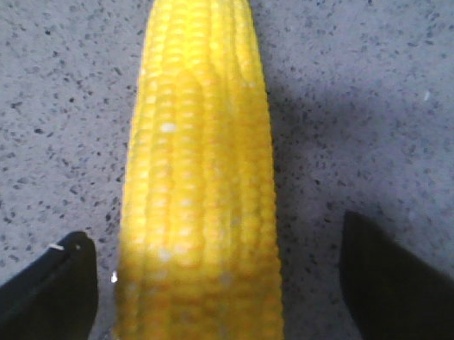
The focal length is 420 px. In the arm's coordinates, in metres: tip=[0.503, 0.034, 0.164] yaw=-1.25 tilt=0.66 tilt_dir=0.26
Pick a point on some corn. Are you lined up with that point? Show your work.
Corn: at (200, 282)
Going straight down, the gripper lands at: (224, 260)
Error right in the image ≈ -0.006 m
Error up in the image ≈ -0.006 m
Image right, in the arm's axes = (cos(yaw), sin(yaw)) = (cos(-1.25), sin(-1.25)) = (0.315, -0.949)
Image up, in the arm's axes = (-sin(yaw), cos(yaw)) = (0.949, 0.315)
Move = error right * image right + error up * image up = -0.006 * (0.315, -0.949) + (-0.006) * (0.949, 0.315) = (-0.008, 0.004) m
New position = tip + move = (0.503, 0.034) + (-0.008, 0.004) = (0.495, 0.038) m
Distance to move = sqrt((-0.008)^2 + 0.004^2) = 0.009 m
Lined up (within 0.02 m)? 0.009 < 0.02, so yes
